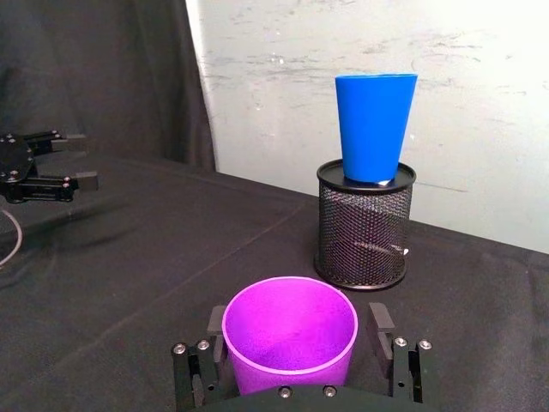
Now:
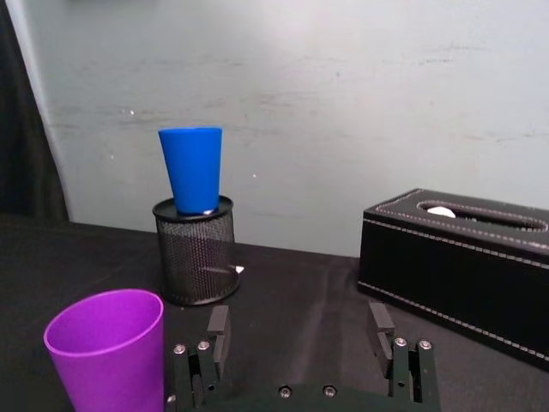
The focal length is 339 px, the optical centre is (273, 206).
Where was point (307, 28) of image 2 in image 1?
out of view
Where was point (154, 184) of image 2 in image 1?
[298, 139]
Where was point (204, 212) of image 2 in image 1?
[379, 183]
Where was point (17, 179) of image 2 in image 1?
[177, 128]
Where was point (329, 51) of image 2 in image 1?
out of view
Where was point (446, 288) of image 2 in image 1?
out of view
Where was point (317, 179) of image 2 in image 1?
[499, 145]
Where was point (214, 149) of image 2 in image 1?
[405, 103]
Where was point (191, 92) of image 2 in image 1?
[348, 35]
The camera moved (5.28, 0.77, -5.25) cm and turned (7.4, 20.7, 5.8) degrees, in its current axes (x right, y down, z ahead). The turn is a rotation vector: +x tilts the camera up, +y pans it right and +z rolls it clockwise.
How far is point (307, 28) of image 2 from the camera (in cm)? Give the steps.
Same point in image 1: out of view, so can't triangulate
Depth: about 64.3 cm
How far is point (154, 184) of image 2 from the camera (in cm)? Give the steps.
Same point in image 1: (298, 139)
Lens distortion: small
With the camera's turn undone = (298, 139) rotated by (-7.4, -20.7, -5.8) degrees = (168, 186)
Parallax in x = 168 - 154 = 14 px
Pixels from centre = 168 - 273 = -105 px
Depth = (focal length * move right - pixels from centre * move ahead) / parallax = (339 * 5.28 - (-105) * (-5.25)) / 14 = (1789.92 - 551.25) / 14 = 1238.67 / 14 = 88.5 cm
